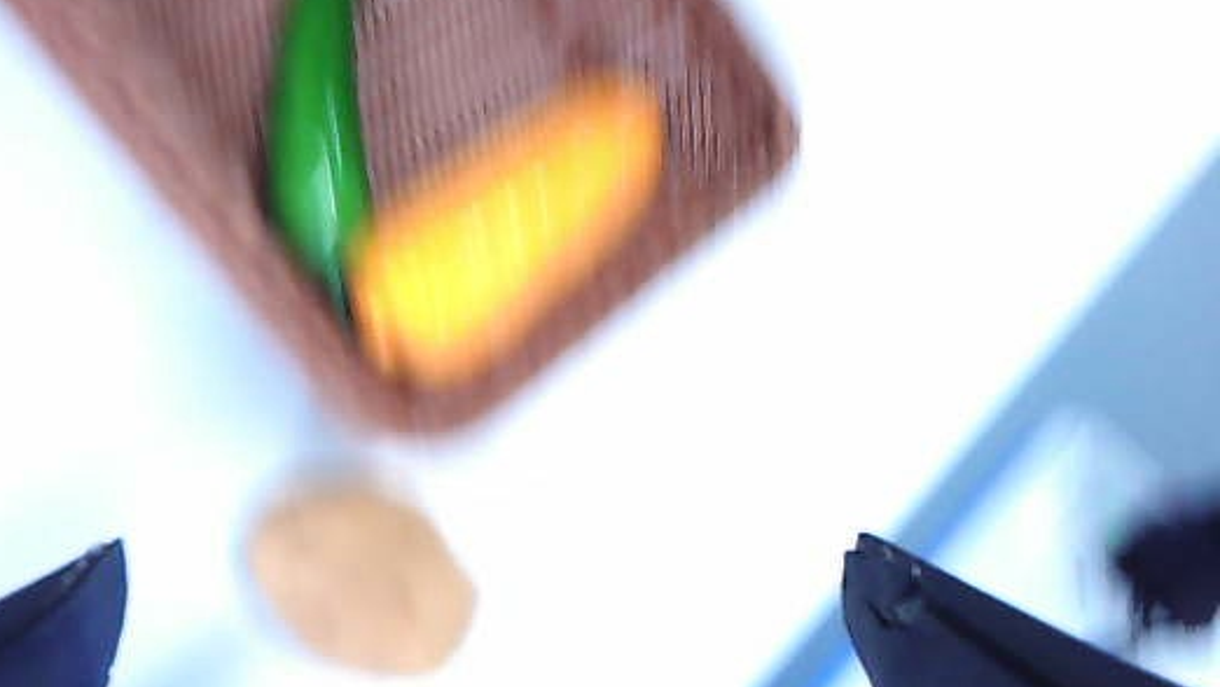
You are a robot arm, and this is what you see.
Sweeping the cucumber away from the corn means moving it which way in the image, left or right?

Left

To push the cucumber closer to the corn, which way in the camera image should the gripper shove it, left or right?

Right

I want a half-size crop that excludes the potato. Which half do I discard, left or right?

Left

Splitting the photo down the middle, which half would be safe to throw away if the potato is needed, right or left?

Right

